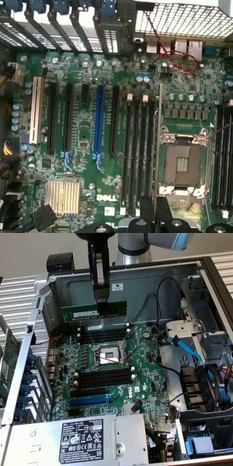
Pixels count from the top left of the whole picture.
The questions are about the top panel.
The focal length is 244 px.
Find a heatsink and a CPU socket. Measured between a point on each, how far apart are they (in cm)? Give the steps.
Heatsink: pixel (63, 197), depth ≈ 31.7 cm
CPU socket: pixel (181, 163), depth ≈ 33.1 cm
Difference across the image ≈ 16.2 cm
Depth difference = 33.1 - 31.7 = 1.4 cm
Straight-line distance = sqrt(difference across the image^2 + depth difference^2) = sqrt(16.2^2 + 1.4^2) = 16.3 cm
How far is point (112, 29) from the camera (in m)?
0.232
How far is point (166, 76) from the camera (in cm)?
33.2
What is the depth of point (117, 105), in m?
0.325
